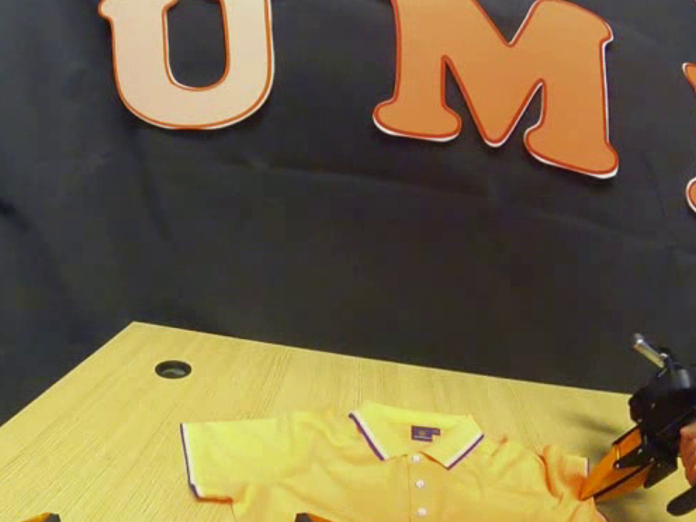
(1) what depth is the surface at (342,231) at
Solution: The surface at (342,231) has a depth from the camera of 69.4 cm.
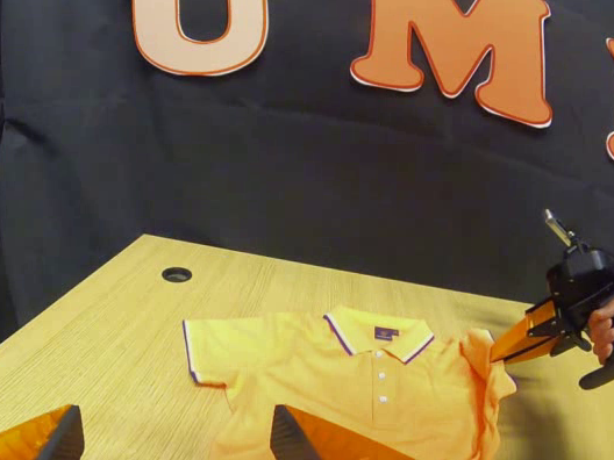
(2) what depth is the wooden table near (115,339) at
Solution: The wooden table near (115,339) has a depth from the camera of 42.8 cm.
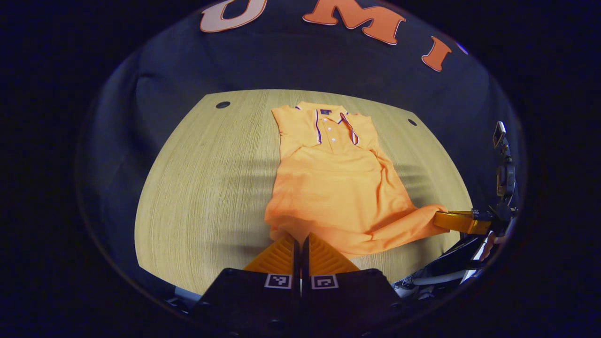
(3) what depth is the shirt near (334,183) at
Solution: The shirt near (334,183) has a depth from the camera of 30.0 cm.
